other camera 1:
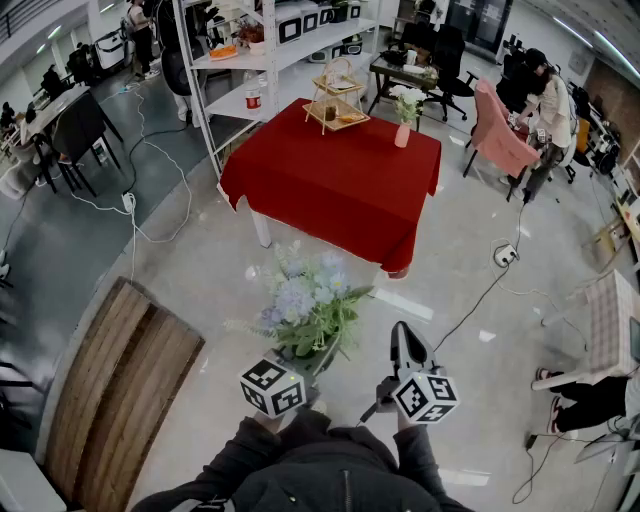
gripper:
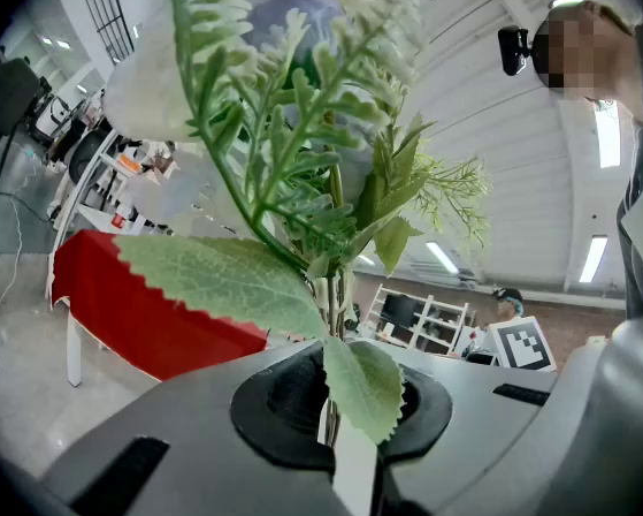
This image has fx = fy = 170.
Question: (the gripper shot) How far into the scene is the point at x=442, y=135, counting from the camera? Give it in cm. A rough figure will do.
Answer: 135

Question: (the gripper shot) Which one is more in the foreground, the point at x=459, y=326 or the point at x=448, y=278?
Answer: point at x=459, y=326

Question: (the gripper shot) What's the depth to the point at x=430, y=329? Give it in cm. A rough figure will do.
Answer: 378

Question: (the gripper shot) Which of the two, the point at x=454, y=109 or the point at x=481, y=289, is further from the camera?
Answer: point at x=481, y=289

